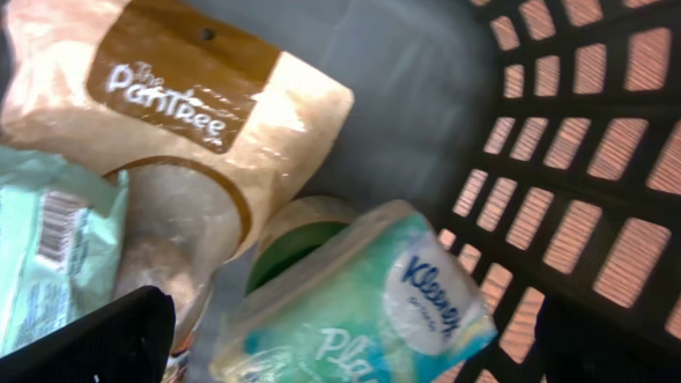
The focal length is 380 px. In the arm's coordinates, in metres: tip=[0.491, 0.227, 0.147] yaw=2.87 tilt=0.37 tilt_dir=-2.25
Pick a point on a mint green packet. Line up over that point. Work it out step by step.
Mint green packet: pixel (52, 208)
Where the gripper would land: (341, 293)
Gap right in the image ≈ -0.101 m
Gap up in the image ≈ 0.015 m
Image right, in the arm's axes = (cos(yaw), sin(yaw)) = (cos(2.87), sin(2.87)) = (-0.963, 0.268)
Image up, in the arm's axes = (-sin(yaw), cos(yaw)) = (-0.268, -0.963)
Move = gap right × image right + gap up × image up = -0.101 × (-0.963, 0.268) + 0.015 × (-0.268, -0.963) = (0.093, -0.042) m
Goal = tip + move = (0.491, 0.227) + (0.093, -0.042) = (0.584, 0.185) m
Length of the move = √(0.093² + (-0.042)²) = 0.102 m
Lined up before moving (within 0.02 m)? 0.102 ≥ 0.02, so no
